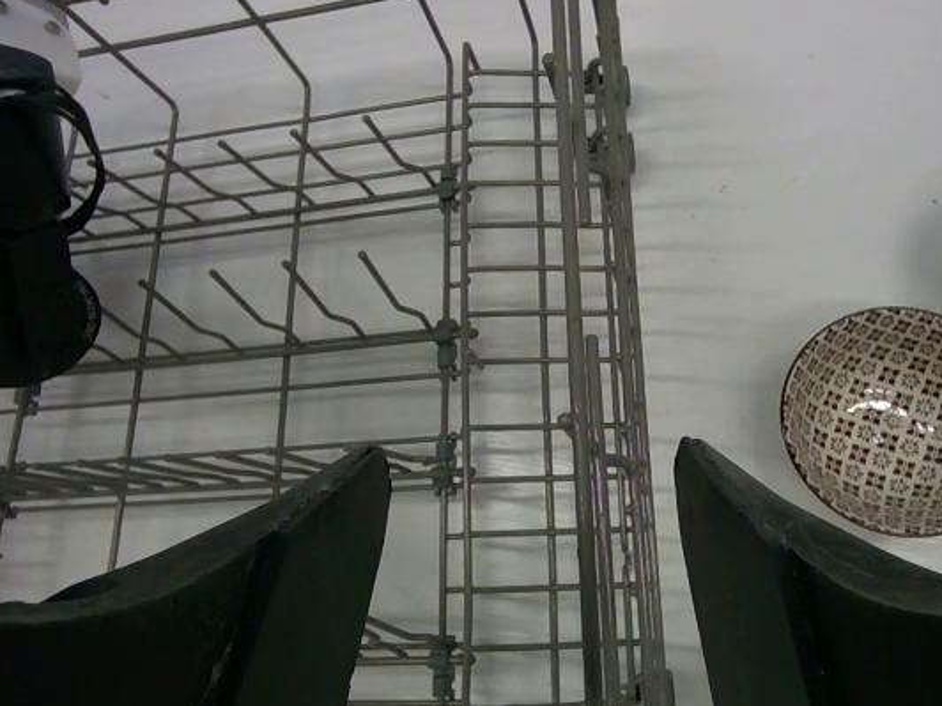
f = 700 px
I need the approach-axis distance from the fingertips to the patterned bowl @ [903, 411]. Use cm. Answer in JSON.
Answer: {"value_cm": 15.1}
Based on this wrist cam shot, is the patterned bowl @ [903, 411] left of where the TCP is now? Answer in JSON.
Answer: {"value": false}
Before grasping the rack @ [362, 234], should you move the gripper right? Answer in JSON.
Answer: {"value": false}
